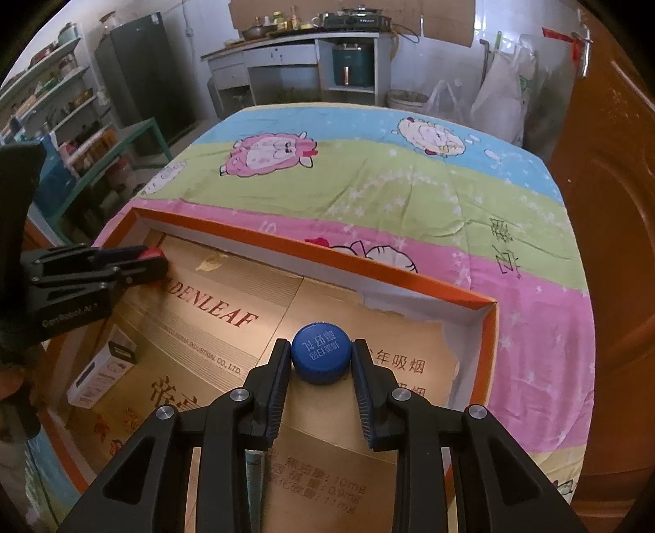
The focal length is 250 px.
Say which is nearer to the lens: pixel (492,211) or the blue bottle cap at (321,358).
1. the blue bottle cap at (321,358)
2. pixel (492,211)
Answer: 1
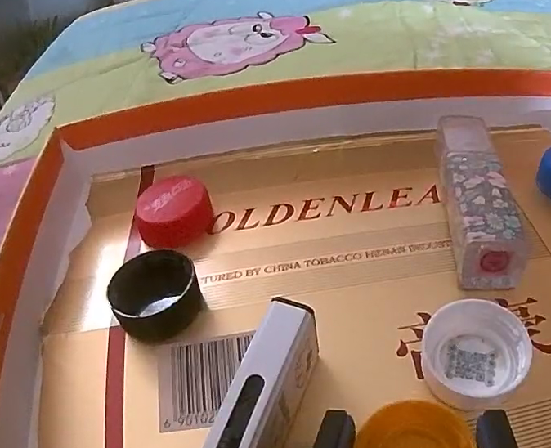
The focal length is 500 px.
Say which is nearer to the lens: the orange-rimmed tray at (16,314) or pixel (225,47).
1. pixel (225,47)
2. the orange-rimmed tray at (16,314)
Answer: 2
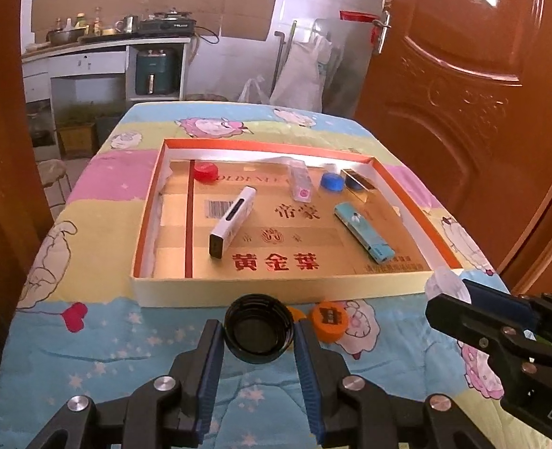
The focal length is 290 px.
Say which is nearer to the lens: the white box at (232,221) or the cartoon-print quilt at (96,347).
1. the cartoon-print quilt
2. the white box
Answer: 1
